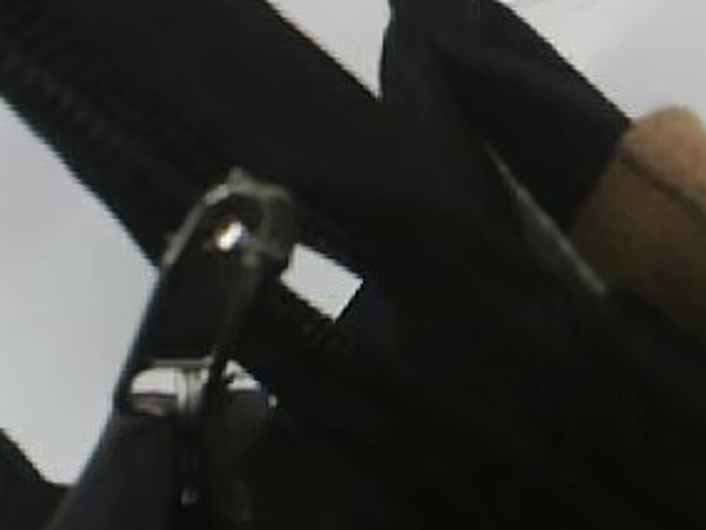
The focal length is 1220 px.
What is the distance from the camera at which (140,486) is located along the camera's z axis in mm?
96

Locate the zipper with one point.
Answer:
[207, 297]

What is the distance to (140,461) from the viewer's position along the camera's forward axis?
3.95 inches

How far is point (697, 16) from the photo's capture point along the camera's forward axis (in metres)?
0.284

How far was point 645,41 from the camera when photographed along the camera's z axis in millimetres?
284

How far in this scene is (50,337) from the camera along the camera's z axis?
290mm

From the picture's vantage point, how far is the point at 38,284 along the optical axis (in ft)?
0.964
